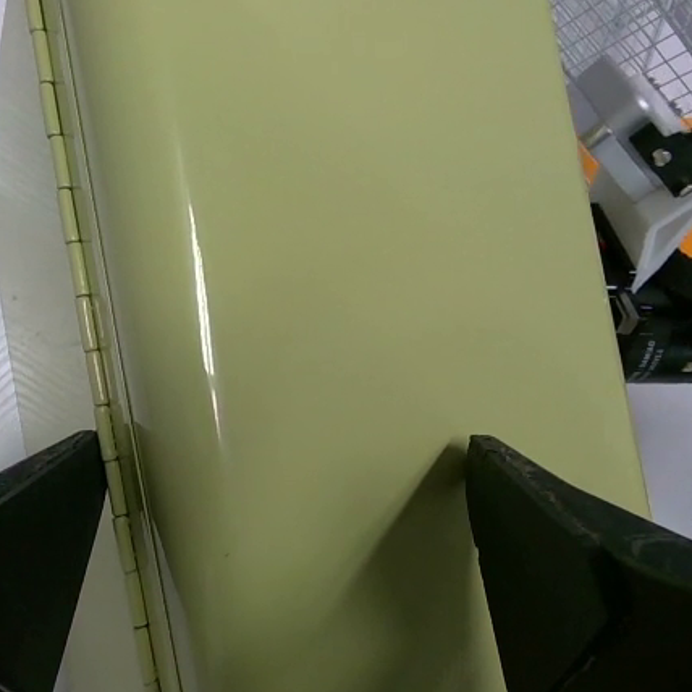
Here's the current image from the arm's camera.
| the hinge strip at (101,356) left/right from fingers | left 4cm |
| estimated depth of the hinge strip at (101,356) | 15cm |
